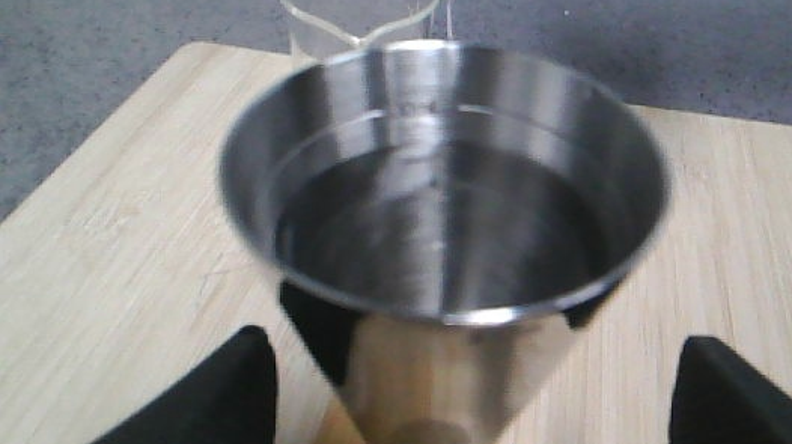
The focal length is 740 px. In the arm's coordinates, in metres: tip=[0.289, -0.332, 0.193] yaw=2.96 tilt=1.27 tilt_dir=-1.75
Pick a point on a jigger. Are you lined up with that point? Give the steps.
Jigger: at (444, 202)
Where the gripper would land if lowered vertically: (478, 382)
Gap right in the image ≈ -0.006 m
Gap up in the image ≈ 0.010 m
Image right, in the arm's axes = (cos(yaw), sin(yaw)) = (cos(2.96), sin(2.96)) = (-0.984, 0.181)
Image up, in the arm's axes = (-sin(yaw), cos(yaw)) = (-0.181, -0.984)
Move = gap right * image right + gap up * image up = -0.006 * (-0.984, 0.181) + 0.010 * (-0.181, -0.984) = (0.004, -0.011) m
New position = tip + move = (0.289, -0.332) + (0.004, -0.011) = (0.293, -0.343) m
Distance to move = sqrt(0.004^2 + (-0.011)^2) = 0.012 m
Lined up (within 0.02 m)? 0.012 < 0.02, so yes
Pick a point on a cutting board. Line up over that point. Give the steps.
Cutting board: at (127, 276)
Where the gripper would land if lowered vertically: (478, 382)
Gap right in the image ≈ -0.098 m
Gap up in the image ≈ 0.078 m
Image right, in the arm's axes = (cos(yaw), sin(yaw)) = (cos(2.96), sin(2.96)) = (-0.984, 0.181)
Image up, in the arm's axes = (-sin(yaw), cos(yaw)) = (-0.181, -0.984)
Move = gap right * image right + gap up * image up = -0.098 * (-0.984, 0.181) + 0.078 * (-0.181, -0.984) = (0.082, -0.094) m
New position = tip + move = (0.289, -0.332) + (0.082, -0.094) = (0.371, -0.426) m
Distance to move = sqrt(0.082^2 + (-0.094)^2) = 0.125 m
Already lined up (within 0.02 m)? 0.125 >= 0.02, so no
